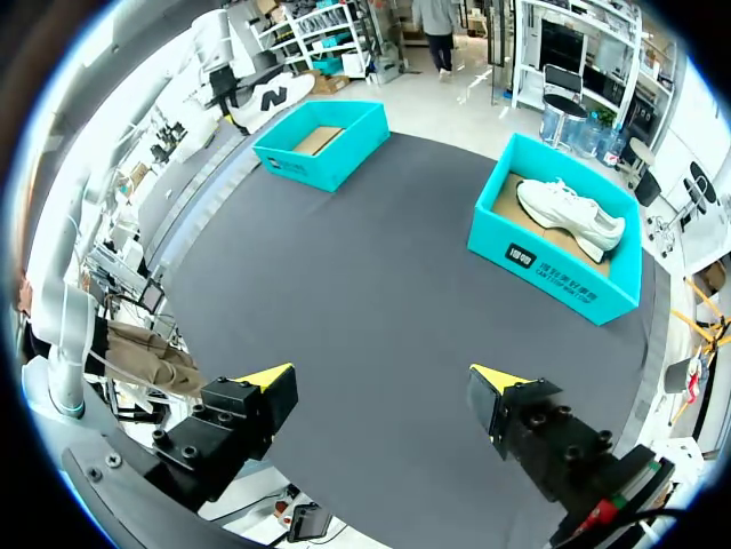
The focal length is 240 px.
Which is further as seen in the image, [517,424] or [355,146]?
[355,146]

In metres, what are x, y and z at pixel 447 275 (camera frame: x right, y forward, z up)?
(0.132, 0.485, 0.013)

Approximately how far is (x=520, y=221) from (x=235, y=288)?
769 millimetres

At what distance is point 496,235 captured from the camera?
0.40m

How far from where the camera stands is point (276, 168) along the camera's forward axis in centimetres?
70.1

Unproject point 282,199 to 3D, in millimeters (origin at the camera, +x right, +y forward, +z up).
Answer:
(-321, 686, 260)

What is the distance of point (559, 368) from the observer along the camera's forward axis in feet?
1.18

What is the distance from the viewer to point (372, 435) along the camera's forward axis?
0.39 m

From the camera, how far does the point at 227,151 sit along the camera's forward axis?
1.03 m

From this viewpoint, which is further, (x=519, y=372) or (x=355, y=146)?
(x=355, y=146)

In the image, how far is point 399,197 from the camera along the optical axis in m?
0.59

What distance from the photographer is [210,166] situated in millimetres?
1015

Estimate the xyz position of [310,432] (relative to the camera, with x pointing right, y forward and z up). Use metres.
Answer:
(-0.153, 0.413, -0.316)

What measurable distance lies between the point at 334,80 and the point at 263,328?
142.88 inches

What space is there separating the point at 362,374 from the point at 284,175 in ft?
2.23

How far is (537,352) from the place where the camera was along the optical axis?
0.39 meters

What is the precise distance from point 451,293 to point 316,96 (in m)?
3.80

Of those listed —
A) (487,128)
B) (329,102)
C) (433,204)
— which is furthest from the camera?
(487,128)

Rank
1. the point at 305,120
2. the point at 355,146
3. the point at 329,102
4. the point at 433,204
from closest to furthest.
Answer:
1. the point at 433,204
2. the point at 355,146
3. the point at 329,102
4. the point at 305,120

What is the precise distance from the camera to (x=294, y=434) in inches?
16.39

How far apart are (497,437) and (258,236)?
739 millimetres

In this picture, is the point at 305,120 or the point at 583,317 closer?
the point at 583,317

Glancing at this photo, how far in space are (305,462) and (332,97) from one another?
146.49 inches
